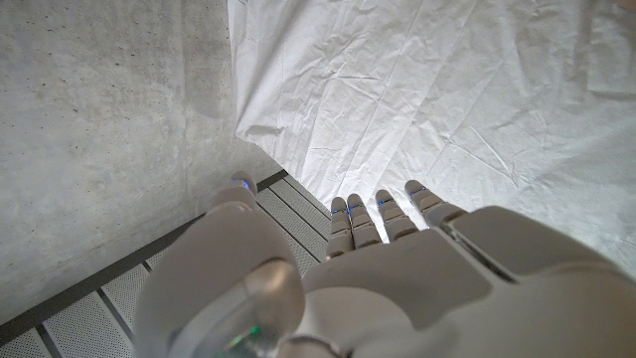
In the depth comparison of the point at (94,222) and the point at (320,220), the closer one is the point at (94,222).
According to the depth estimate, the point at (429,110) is 62.6 centimetres from the camera.
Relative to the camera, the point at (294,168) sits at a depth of 102.4 centimetres.
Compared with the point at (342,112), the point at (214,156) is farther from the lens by 58.5 centimetres.
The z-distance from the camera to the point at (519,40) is 48.6 centimetres.
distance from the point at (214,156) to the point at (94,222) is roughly 61.3 centimetres
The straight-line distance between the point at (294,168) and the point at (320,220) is 96.6 centimetres.
